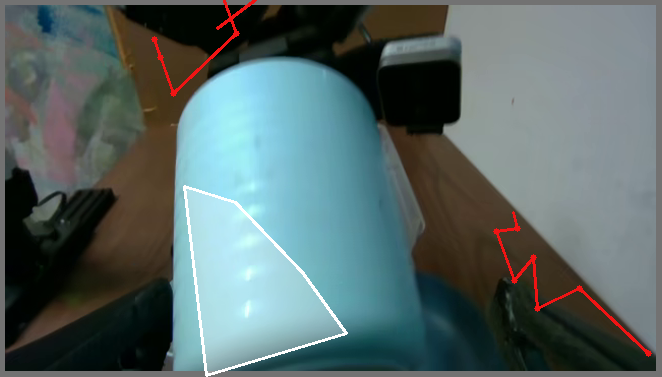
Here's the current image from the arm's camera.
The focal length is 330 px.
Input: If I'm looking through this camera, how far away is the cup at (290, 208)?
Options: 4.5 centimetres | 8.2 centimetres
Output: 8.2 centimetres
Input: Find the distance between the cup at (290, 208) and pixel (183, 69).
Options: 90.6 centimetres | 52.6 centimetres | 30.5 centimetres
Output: 90.6 centimetres
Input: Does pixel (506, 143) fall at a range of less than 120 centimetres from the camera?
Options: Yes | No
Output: Yes
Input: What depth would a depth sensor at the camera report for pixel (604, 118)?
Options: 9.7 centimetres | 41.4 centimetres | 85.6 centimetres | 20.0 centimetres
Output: 41.4 centimetres
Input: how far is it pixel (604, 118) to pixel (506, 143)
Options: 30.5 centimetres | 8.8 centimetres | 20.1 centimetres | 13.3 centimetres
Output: 20.1 centimetres
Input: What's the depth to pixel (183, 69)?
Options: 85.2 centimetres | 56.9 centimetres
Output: 85.2 centimetres
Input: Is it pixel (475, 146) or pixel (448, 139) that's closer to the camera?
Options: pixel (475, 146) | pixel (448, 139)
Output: pixel (475, 146)
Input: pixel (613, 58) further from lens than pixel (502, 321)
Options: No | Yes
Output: Yes
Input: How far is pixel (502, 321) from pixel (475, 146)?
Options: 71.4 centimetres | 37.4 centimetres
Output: 71.4 centimetres
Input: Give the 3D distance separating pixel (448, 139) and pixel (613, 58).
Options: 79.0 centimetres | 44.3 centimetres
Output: 44.3 centimetres
